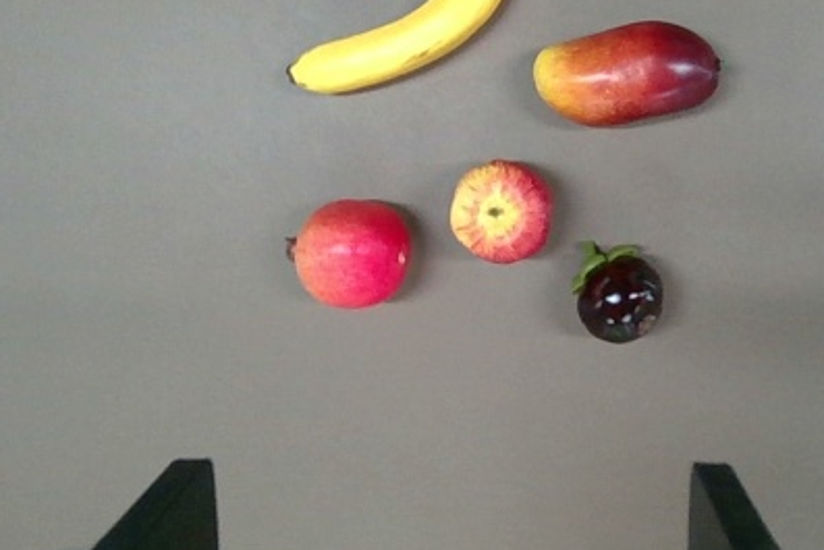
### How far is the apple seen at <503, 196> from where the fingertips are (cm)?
Around 36.9 cm

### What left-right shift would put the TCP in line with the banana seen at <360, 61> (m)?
Left by 0.089 m

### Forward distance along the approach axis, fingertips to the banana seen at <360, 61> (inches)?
Around 16.0 in

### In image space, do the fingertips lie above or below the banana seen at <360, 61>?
Below

